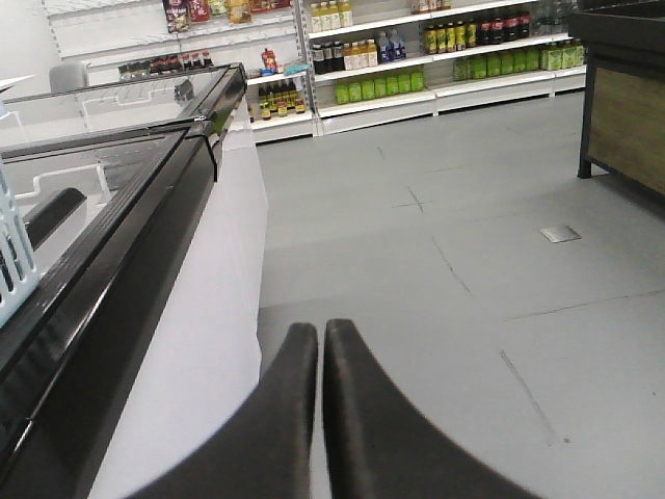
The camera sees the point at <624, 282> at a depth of 67 inches.
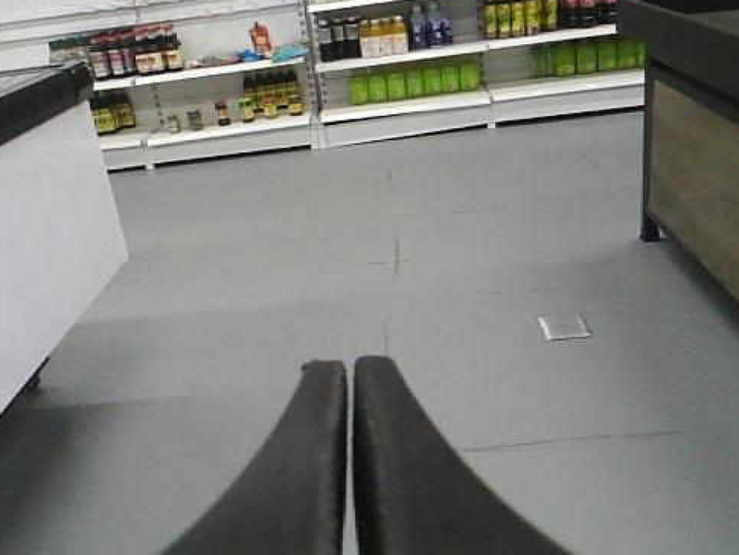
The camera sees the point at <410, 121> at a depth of 154 inches.
